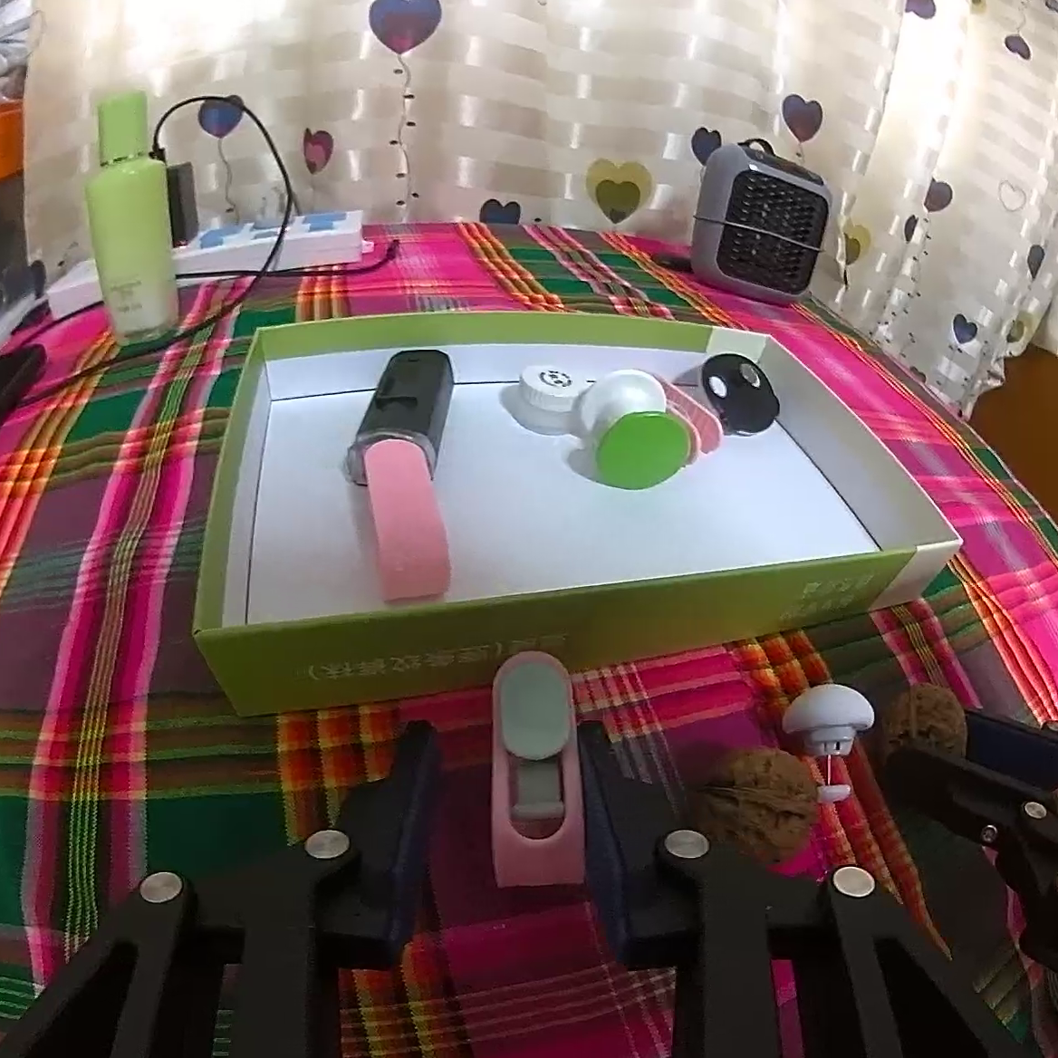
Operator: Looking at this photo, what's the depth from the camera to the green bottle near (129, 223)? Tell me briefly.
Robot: 19.4 centimetres or so.
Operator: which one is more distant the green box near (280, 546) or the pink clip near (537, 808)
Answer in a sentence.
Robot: It's the green box.
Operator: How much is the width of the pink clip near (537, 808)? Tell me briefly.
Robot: 1.7 centimetres or so.
